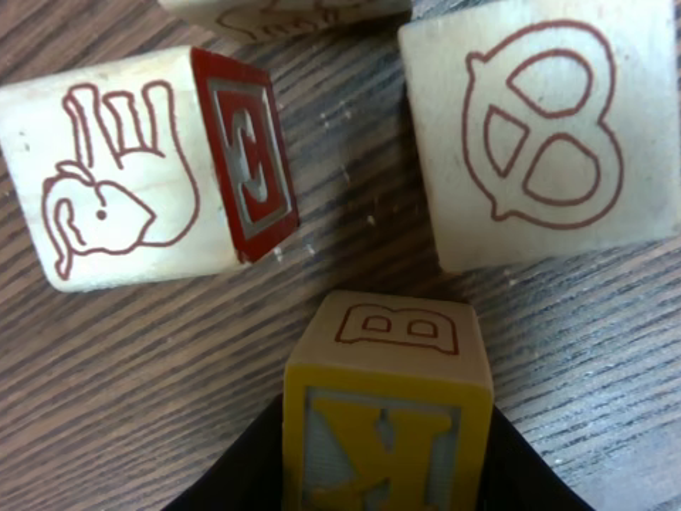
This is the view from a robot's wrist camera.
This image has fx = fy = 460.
(1) I'd like to know the vertical offset, gripper frame, from my fingers' line to the pretzel block near [549, 128]. (in m)
Solution: Offset is 0.062 m up.
(2) Tell me which way, left or right, the TCP should go for the pretzel block near [549, 128].
Solution: My answer: right.
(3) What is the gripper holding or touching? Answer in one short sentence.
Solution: The gripper is at a block with a yellow side showing a K and a pale top showing a B.
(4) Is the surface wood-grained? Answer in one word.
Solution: Yes
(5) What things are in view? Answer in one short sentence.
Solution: Four toy blocks with letters or drawings, a wood-grain surface and dark gripper fingers are in view.
